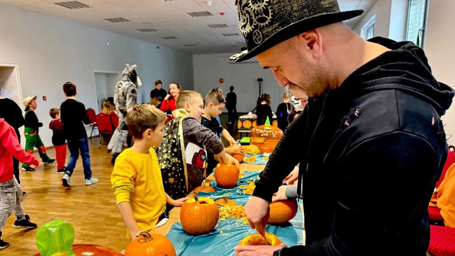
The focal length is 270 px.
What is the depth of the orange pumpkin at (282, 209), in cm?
159.3
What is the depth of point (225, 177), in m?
2.29
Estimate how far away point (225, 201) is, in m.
1.90
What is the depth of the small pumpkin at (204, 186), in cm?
225.8
